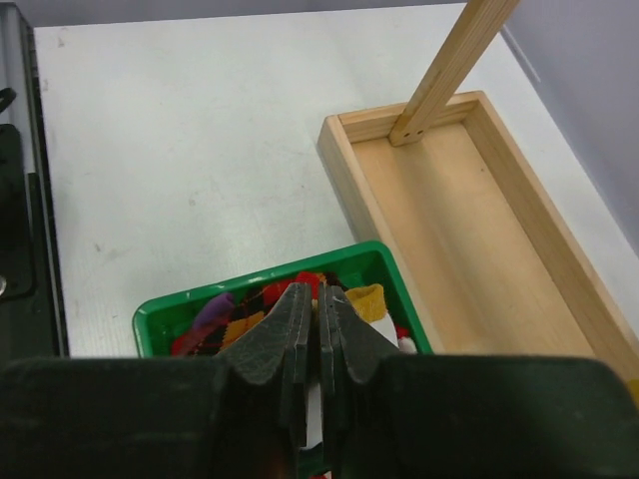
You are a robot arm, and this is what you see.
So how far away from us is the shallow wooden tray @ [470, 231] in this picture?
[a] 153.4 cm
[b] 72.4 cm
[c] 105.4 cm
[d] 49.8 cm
d

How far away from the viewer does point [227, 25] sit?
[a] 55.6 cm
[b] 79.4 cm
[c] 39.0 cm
a

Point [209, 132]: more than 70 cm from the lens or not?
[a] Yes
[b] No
b

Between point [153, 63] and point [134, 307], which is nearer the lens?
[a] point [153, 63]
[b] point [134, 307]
b

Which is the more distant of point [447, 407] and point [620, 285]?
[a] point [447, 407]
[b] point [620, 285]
b

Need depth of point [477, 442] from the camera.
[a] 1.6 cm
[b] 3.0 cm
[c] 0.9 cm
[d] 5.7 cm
b

